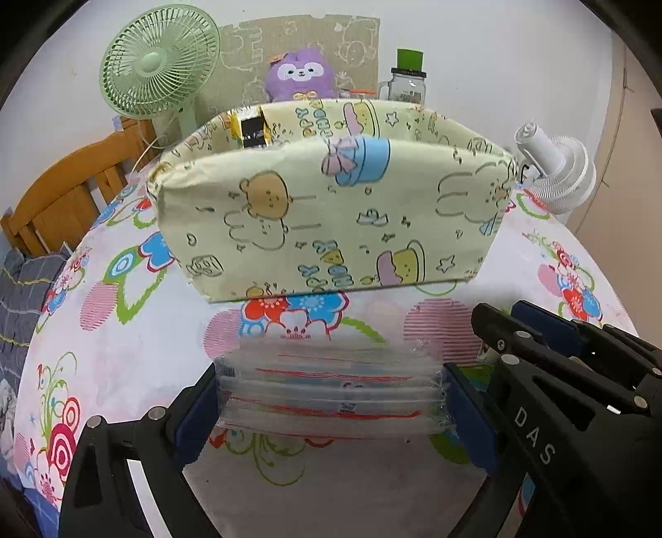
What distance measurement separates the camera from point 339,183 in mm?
100

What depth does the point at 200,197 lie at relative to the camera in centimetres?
9.4

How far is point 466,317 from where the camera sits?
5.97 inches

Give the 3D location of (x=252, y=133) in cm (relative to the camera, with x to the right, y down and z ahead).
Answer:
(-5.9, -11.3, 15.3)

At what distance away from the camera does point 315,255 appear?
13.2 centimetres

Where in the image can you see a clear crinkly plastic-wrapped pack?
(331, 393)

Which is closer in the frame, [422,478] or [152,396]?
[422,478]

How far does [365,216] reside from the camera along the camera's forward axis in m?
0.116

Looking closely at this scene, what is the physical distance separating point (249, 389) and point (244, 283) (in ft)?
0.234

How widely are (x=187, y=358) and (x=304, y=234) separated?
104 mm

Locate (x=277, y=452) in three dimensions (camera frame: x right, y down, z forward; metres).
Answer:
(-0.027, 0.080, 0.104)

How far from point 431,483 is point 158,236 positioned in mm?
303

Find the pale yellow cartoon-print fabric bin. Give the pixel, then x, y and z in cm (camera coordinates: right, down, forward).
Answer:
[331, 207], at (-0.1, -3.6, 11.0)

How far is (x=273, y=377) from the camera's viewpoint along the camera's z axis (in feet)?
0.304

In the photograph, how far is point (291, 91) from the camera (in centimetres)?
36.2

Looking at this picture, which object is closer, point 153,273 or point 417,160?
point 417,160

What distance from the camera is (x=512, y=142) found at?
58.0 cm

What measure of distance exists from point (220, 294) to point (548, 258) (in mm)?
298

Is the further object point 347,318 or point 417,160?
point 347,318
